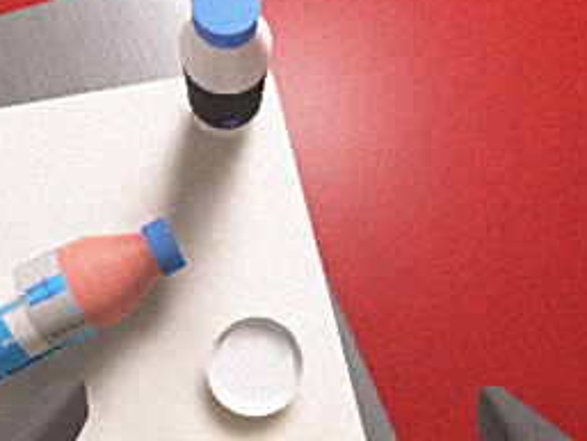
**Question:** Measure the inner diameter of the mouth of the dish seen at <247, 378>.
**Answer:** 5.3 centimeters.

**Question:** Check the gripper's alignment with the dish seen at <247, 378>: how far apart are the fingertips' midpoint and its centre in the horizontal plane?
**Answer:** 0.3 centimeters.

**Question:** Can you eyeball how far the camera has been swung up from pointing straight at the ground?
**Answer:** 13°.

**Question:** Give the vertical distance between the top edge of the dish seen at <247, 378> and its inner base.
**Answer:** 0.8 centimeters.

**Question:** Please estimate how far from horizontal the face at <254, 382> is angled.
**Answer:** 0°.

